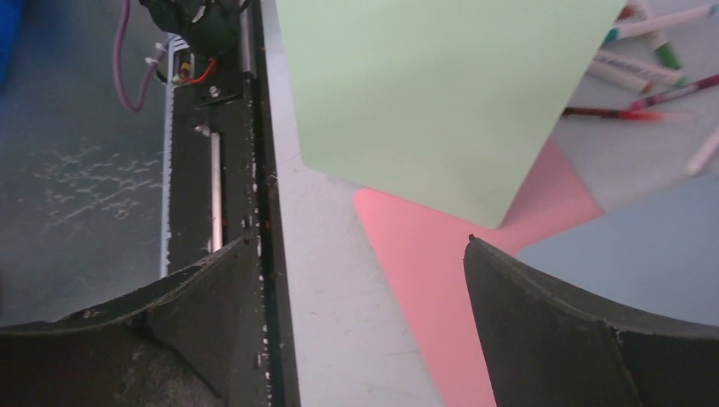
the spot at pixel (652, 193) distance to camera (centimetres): 35
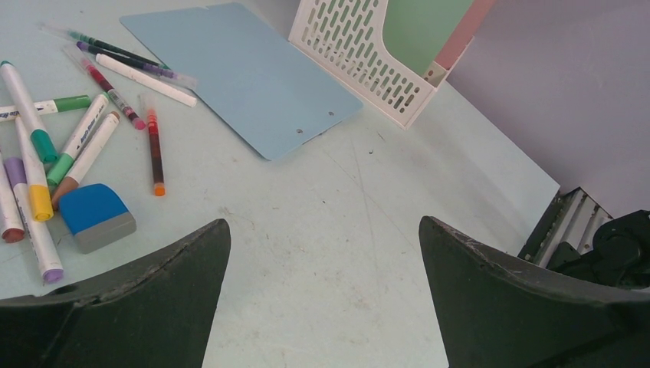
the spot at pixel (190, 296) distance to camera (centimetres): 11
